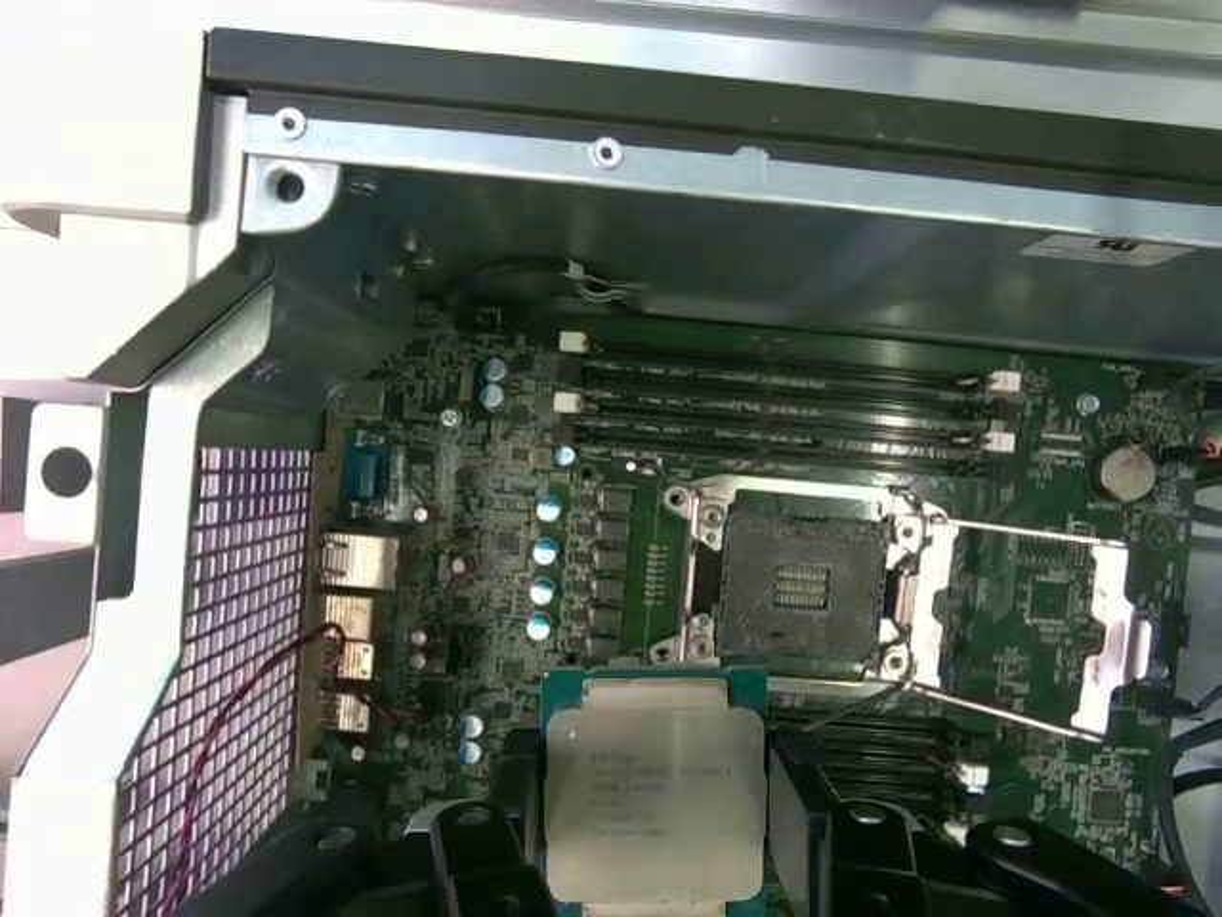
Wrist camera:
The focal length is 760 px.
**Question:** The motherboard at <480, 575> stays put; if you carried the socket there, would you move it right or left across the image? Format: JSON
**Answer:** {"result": "left"}

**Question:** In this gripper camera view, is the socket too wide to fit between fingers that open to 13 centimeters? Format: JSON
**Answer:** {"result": false}

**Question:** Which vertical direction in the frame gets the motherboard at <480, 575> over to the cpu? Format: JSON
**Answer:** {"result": "down"}

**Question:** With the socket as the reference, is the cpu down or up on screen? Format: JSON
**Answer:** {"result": "down"}

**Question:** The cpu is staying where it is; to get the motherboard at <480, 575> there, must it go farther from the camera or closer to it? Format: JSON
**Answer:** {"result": "closer"}

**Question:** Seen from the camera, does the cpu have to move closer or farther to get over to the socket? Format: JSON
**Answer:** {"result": "farther"}

